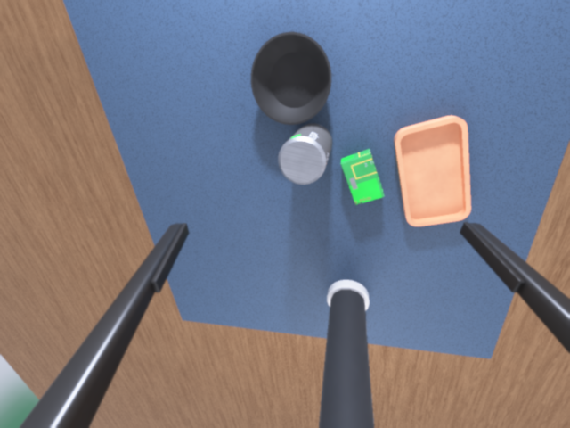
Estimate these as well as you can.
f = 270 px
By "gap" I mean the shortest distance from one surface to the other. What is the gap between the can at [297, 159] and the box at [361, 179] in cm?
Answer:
2.4
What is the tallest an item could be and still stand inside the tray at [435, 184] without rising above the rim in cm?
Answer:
1.3
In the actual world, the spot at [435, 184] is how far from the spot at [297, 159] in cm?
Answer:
24.9
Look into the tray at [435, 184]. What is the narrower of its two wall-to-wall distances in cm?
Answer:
8.3
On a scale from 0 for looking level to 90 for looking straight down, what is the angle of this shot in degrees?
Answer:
60
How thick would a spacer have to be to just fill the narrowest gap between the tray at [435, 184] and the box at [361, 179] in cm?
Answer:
3.0
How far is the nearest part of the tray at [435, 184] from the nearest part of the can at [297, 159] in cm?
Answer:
9.8
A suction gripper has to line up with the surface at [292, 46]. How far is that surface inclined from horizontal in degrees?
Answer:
52
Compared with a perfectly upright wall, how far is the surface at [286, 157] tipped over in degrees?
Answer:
89
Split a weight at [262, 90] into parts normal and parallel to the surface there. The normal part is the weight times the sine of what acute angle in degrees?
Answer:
31
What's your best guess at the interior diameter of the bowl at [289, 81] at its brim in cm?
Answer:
11.6
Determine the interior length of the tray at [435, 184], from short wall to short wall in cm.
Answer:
15.7
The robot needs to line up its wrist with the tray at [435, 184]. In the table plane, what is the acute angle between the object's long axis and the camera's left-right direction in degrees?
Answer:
72
